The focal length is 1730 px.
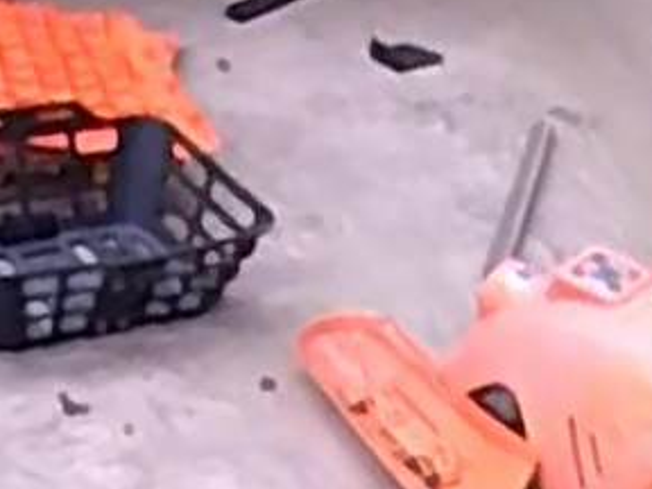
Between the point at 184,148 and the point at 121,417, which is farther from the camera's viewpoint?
the point at 184,148

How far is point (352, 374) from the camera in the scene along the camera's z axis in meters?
1.717

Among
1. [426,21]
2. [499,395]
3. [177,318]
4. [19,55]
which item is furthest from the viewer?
[426,21]

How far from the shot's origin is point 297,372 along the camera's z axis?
5.612 ft

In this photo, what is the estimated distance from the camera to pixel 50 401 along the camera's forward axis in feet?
5.343

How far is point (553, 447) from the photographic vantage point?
1.505 m

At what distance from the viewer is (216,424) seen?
1673mm

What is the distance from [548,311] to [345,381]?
0.792 ft

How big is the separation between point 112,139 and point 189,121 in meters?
0.137

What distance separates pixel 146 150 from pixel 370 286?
0.295 m

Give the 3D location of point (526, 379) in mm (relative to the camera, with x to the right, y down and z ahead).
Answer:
(179, 122, 1576)

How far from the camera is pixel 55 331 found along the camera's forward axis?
1713 mm

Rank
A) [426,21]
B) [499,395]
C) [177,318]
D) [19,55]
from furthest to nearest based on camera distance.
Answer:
[426,21]
[19,55]
[177,318]
[499,395]

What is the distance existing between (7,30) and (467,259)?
649 mm

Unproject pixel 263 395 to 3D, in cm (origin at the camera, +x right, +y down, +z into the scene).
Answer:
(-6.1, 14.8, 169.9)

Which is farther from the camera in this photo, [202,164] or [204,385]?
[202,164]

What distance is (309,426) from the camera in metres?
1.681

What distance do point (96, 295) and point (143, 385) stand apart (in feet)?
0.336

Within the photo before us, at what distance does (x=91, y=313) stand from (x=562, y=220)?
70.8cm

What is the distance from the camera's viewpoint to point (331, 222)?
1.982 m

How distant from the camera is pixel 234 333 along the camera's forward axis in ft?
5.900

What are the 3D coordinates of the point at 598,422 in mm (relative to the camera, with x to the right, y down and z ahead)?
(227, 149, 1466)

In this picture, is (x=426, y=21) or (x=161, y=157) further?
(x=426, y=21)
